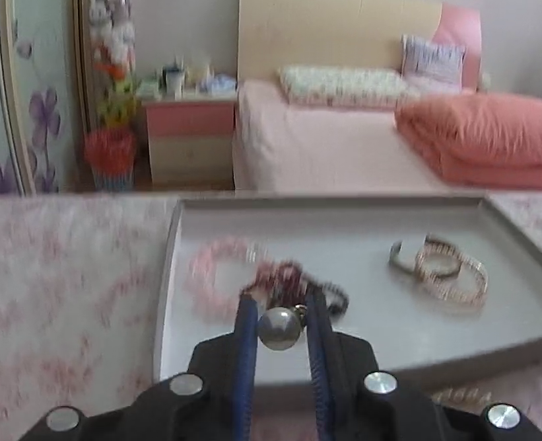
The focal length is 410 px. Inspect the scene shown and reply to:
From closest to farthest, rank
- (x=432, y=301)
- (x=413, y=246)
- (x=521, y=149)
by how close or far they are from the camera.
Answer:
1. (x=432, y=301)
2. (x=413, y=246)
3. (x=521, y=149)

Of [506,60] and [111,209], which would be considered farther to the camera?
[506,60]

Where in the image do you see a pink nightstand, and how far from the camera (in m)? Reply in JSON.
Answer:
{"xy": [188, 133], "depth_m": 1.940}

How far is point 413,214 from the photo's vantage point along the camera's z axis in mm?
402

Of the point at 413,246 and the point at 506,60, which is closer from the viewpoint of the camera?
the point at 413,246

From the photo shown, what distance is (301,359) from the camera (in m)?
0.26

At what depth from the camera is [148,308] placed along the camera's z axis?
0.29 m

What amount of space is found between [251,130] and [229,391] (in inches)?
60.59

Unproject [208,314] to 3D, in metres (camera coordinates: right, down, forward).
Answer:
(-0.046, 0.068, 0.288)

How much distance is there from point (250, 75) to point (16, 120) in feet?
4.09

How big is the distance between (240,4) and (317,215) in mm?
1896

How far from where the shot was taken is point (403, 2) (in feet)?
6.51

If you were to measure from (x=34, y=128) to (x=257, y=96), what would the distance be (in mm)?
1045

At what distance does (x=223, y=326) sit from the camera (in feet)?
0.92

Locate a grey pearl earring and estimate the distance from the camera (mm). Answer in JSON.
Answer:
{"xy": [277, 331], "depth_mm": 120}

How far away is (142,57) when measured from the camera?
2030 millimetres

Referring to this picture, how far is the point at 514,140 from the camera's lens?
3.693 ft

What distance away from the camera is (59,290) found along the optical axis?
0.982 ft

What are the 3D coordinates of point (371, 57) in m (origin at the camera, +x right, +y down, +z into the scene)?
(0.564, -0.919, 2.114)

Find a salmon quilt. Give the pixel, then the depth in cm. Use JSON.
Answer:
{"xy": [496, 137], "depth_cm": 112.6}
